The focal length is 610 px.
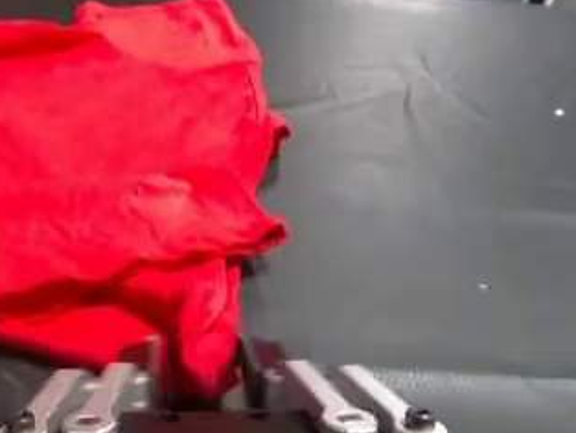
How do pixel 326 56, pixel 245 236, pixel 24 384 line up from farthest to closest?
1. pixel 326 56
2. pixel 245 236
3. pixel 24 384

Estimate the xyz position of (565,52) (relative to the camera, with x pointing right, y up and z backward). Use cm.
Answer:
(23.7, 14.3, -58.1)

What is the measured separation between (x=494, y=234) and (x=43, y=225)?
0.241 meters

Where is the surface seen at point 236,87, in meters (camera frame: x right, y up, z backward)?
(-0.037, 0.089, -0.419)

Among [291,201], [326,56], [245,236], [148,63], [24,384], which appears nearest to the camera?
[24,384]

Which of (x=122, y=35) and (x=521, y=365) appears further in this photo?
(x=122, y=35)

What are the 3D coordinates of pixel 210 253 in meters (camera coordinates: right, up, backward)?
(-0.035, -0.017, -0.272)

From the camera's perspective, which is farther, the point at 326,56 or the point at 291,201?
the point at 326,56

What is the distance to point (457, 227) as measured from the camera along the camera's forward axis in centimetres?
36.0

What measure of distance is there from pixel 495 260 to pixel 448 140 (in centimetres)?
11.9

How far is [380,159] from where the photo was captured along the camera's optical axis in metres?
0.405

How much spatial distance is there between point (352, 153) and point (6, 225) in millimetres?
226

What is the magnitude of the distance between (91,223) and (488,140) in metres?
0.286

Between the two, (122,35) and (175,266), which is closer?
(175,266)

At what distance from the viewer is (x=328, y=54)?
1.739 ft

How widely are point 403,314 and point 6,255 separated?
0.607 feet

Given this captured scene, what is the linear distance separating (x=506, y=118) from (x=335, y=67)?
0.134 meters

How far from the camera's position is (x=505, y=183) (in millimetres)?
400

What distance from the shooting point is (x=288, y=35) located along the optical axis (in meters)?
0.551

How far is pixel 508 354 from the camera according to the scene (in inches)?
11.41

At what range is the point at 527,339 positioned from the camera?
29.9 centimetres

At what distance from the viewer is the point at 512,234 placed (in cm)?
36.0

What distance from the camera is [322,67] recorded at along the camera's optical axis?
20.03 inches
